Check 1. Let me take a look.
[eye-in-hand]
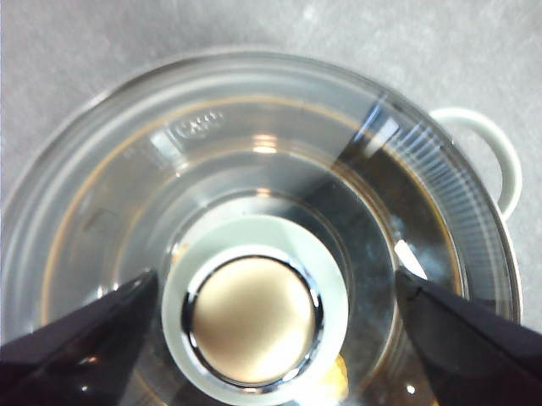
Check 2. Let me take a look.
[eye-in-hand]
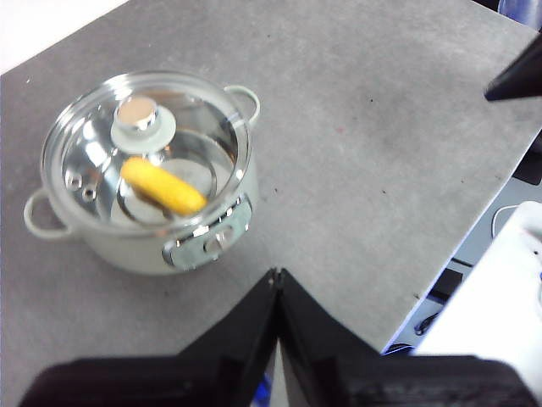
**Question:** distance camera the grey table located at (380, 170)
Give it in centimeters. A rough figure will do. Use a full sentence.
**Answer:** By my estimate, the grey table located at (380, 170) is 61 cm from the camera.

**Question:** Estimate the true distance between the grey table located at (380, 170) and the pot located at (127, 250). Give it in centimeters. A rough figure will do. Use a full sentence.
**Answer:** The direct distance between the grey table located at (380, 170) and the pot located at (127, 250) works out to 39 cm.

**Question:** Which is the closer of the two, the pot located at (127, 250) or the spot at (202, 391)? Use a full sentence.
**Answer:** The nearer to the camera, of the pot located at (127, 250) and the spot at (202, 391), is the spot at (202, 391).

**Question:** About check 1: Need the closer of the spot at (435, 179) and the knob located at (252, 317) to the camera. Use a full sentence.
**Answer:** Of the spot at (435, 179) and the knob located at (252, 317), nearest the camera position is the knob located at (252, 317).

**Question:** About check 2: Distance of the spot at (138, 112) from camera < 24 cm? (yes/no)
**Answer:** no

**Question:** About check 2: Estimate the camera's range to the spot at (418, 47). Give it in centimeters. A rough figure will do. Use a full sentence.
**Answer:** The depth of the spot at (418, 47) is 75 cm.

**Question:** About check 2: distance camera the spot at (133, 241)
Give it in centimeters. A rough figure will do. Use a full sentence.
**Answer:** The depth of the spot at (133, 241) is 41 cm.

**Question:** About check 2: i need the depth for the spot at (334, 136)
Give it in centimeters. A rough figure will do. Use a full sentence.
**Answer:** Relative to the camera, the spot at (334, 136) sits at a depth of 64 cm.

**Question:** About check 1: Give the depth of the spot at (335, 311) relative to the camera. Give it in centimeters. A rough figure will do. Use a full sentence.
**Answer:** From the lens, the spot at (335, 311) is about 14 cm away.

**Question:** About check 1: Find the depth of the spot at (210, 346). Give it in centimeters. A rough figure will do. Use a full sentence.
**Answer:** The camera's distance to the spot at (210, 346) comes out to 13 cm.

